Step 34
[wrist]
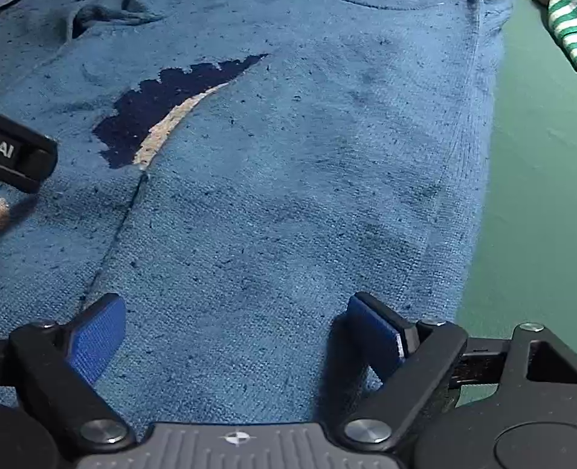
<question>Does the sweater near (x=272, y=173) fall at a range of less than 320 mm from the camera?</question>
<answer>Yes</answer>
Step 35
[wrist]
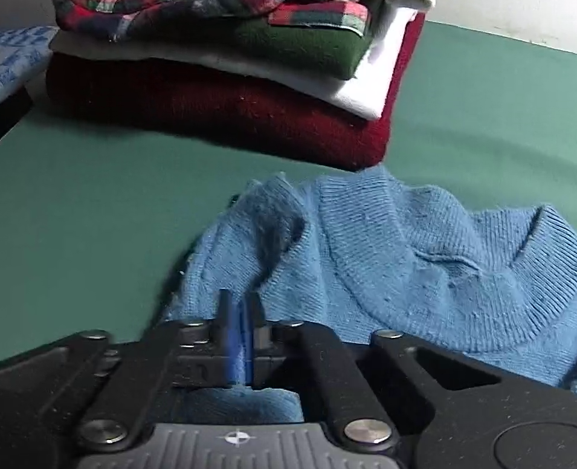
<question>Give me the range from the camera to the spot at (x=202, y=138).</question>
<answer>Approximately 297 mm</answer>
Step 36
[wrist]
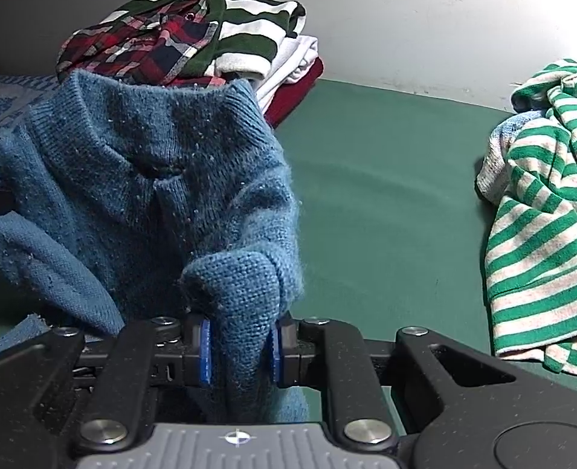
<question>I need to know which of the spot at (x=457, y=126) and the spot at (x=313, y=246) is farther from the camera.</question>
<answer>The spot at (x=457, y=126)</answer>
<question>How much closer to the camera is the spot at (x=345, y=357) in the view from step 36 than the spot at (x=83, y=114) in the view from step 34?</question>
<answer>171 mm</answer>
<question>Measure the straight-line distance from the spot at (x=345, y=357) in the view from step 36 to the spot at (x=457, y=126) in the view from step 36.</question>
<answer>Approximately 440 mm</answer>
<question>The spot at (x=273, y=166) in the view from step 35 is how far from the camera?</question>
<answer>Approximately 277 mm</answer>
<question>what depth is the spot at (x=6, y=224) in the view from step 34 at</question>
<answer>Approximately 197 mm</answer>
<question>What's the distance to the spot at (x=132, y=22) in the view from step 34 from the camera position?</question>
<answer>Approximately 328 mm</answer>
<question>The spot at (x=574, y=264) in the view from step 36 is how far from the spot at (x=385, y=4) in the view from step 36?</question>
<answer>Approximately 358 mm</answer>
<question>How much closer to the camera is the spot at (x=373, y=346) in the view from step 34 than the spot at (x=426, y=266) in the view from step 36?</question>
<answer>209 mm</answer>
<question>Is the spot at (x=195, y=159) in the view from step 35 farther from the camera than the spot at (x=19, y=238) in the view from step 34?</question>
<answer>Yes</answer>
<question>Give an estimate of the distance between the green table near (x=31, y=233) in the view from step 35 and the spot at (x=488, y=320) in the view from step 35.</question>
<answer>Approximately 268 mm</answer>
